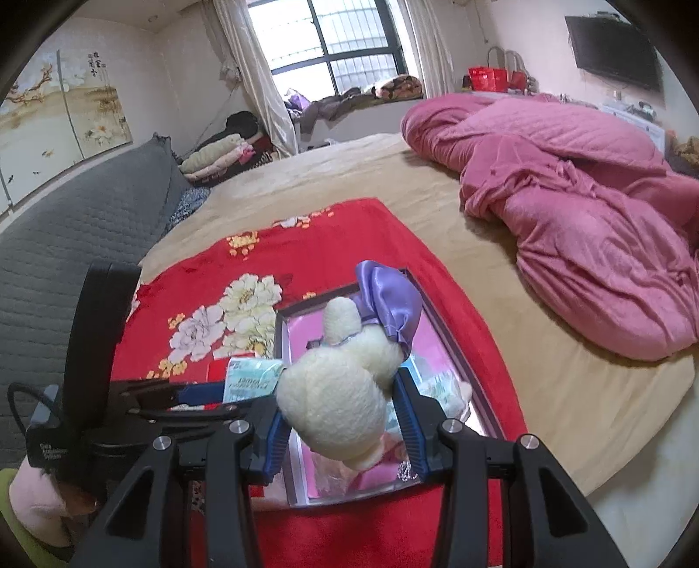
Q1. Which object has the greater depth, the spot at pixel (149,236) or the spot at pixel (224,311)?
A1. the spot at pixel (149,236)

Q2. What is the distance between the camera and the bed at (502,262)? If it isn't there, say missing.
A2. 0.429 meters

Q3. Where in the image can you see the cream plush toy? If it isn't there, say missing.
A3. (336,393)

